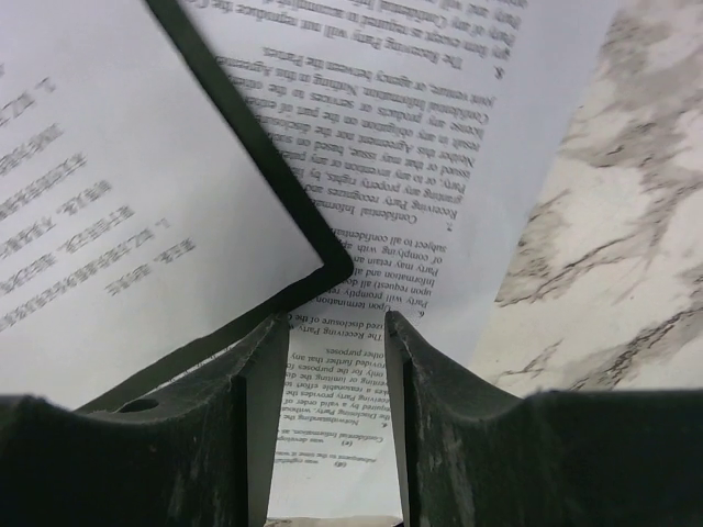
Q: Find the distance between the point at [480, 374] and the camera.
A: 17.5 cm or so.
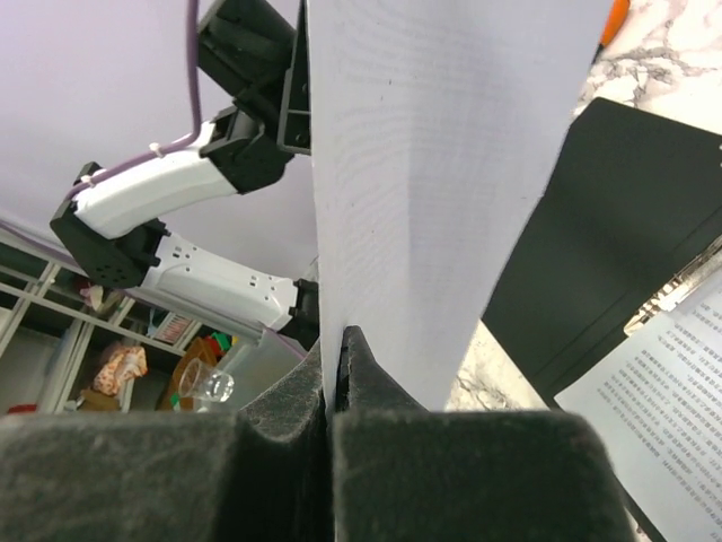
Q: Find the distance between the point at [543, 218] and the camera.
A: 55.7 cm or so.
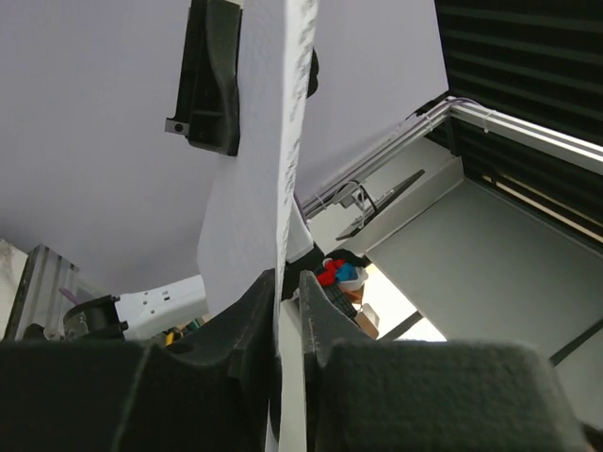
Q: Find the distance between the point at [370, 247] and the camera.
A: 343.8 cm or so.
